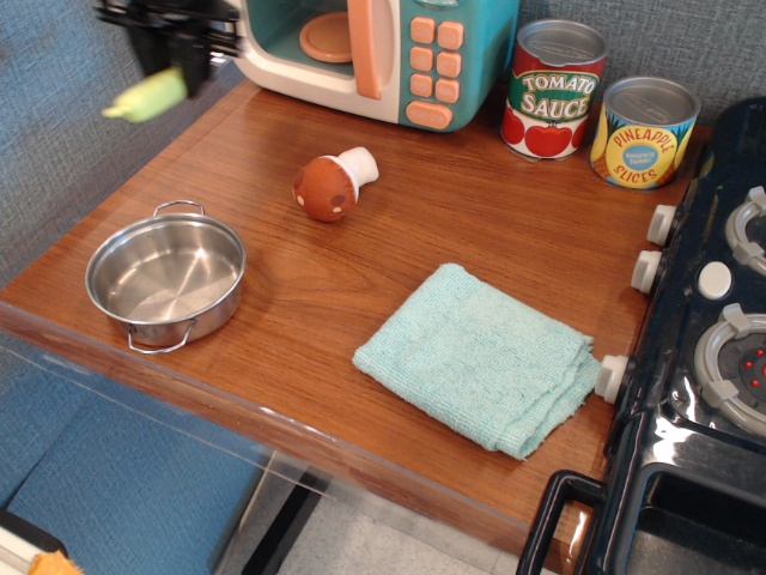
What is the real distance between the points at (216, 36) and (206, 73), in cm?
4.3
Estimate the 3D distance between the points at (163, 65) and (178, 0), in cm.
6.7
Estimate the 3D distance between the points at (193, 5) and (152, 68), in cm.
6.2
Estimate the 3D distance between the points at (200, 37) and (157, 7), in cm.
3.0
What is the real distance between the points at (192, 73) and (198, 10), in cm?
4.4
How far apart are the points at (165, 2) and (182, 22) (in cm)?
2.5
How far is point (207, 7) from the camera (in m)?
0.445
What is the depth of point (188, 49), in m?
0.458
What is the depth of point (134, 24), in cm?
45.9
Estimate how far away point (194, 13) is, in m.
0.442
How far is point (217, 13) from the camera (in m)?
0.442
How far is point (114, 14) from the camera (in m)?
0.471
